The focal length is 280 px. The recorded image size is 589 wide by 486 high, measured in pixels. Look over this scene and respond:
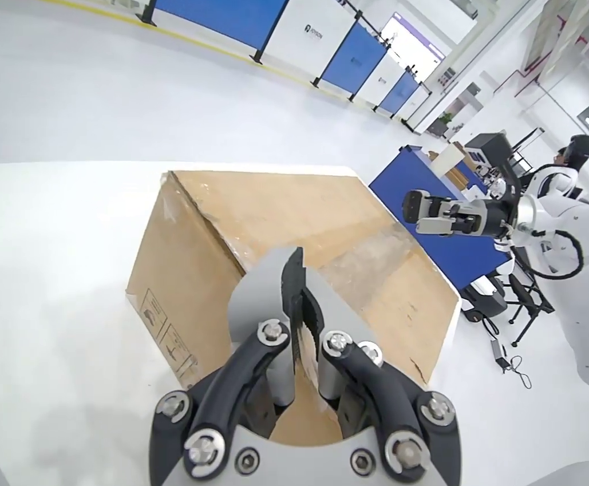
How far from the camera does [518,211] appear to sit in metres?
0.374

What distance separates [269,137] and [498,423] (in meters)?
2.792

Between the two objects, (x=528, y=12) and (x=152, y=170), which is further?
(x=528, y=12)

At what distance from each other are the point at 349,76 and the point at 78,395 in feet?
18.944

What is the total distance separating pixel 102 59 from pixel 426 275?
7.337 feet

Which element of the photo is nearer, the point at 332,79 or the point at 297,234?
the point at 297,234

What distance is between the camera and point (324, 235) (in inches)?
10.22

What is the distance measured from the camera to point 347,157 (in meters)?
3.305

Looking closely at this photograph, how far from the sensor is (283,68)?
400.3 cm

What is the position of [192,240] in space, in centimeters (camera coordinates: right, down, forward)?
(-6.9, -0.2, 18.7)

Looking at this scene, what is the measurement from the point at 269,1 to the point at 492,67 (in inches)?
207.18

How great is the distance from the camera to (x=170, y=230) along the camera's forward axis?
19.9 cm

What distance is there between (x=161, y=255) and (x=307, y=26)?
14.803ft

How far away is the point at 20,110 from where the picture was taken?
1.148 metres

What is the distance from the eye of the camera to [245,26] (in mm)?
3134

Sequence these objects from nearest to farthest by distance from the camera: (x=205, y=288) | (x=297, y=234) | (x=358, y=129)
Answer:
(x=205, y=288), (x=297, y=234), (x=358, y=129)

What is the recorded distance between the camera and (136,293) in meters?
0.257

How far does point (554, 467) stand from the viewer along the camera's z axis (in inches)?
66.02

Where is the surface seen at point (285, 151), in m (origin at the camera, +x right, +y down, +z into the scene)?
(-0.072, -0.774, 2.420)

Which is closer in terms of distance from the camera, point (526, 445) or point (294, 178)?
point (294, 178)

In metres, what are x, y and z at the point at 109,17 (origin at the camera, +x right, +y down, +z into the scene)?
(-1.396, -1.700, 2.098)

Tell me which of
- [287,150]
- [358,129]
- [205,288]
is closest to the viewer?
[205,288]

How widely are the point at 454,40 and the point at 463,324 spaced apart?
5.873m
